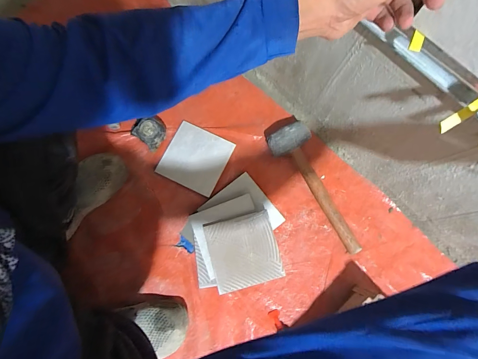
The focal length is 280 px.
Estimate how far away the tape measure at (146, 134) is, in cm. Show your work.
Opposite edges: (137, 119), (163, 141)
Physical span ~ 8.2 cm
Apparent span = sqrt((163 - 137)**2 + (141 - 119)**2) = 34 px
Distance = focal length * physical span / apparent span = 280 * 8.2 / 34 = 67.5 cm
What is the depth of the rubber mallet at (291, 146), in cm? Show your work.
Opposite edges: (269, 127), (361, 247)
Physical span ~ 35.1 cm
Apparent span = sqrt((361 - 269)**2 + (247 - 127)**2) = 151 px
Distance = focal length * physical span / apparent span = 280 * 35.1 / 151 = 65.1 cm
